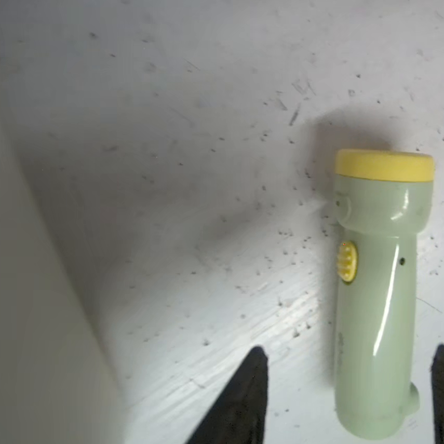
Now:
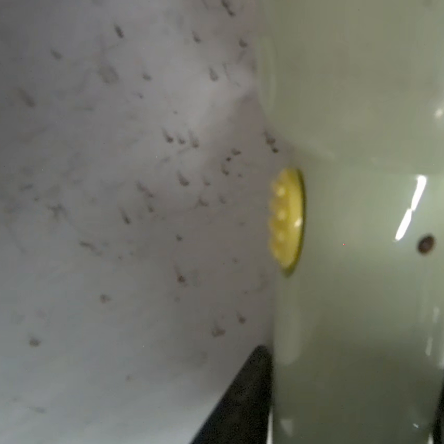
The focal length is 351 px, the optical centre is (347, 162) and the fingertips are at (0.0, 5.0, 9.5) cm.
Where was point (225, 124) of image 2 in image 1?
[304, 225]
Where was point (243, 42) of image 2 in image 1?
[313, 188]
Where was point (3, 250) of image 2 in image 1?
[200, 291]
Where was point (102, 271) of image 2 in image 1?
[243, 301]
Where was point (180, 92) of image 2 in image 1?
[286, 211]
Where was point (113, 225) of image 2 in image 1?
[252, 277]
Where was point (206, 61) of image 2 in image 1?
[298, 197]
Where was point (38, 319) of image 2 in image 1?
[209, 329]
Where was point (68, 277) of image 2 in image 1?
[227, 305]
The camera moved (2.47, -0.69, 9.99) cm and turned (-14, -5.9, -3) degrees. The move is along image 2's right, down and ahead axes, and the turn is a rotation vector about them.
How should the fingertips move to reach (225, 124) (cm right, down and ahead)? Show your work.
Same point in image 1: (304, 225)
Lens distortion: small
With the camera's turn undone = (304, 225) rotated by (14, 5.9, 3) degrees = (340, 137)
Shift in x = 340 - 225 = 115 px
Pixels from centre = 340 - 347 = -7 px
Depth = (focal length * move right - pixels from centre * move ahead) / shift = (351 * 2.47 - (-7) * 9.99) / 115 = (866.97 - (-69.93)) / 115 = 936.9 / 115 = 8.1 cm
Right of the camera = (x - centre x) * depth / focal length = (225 - 347) * 8.1 / 351 = -2.8 cm
Down from the camera = (y - centre y) * depth / focal length = (124 - 162) * 8.1 / 351 = -0.9 cm
Offset = (right, down, depth) - fingertips = (-2.8, -0.9, 8.1) - (0.0, 5.0, 9.5) = (-2.8, -5.9, -1.4) cm
Between the fingers? no
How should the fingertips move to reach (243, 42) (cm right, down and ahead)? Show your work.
Same point in image 1: (313, 188)
Lens distortion: small
With the camera's turn undone = (313, 188) rotated by (14, 5.9, 3) degrees = (350, 101)
Shift in x = 350 - 243 = 107 px
Pixels from centre = 350 - 347 = 3 px
Depth = (focal length * move right - pixels from centre * move ahead) / shift = (351 * 2.47 - 3 * 9.99) / 107 = (866.97 - 29.97) / 107 = 837 / 107 = 7.8 cm
Right of the camera ~ -2.3 cm
Down from the camera ~ -2.5 cm
Offset = (right, down, depth) - fingertips = (-2.3, -2.5, 7.8) - (0.0, 5.0, 9.5) = (-2.3, -7.5, -1.7) cm
Between the fingers? no
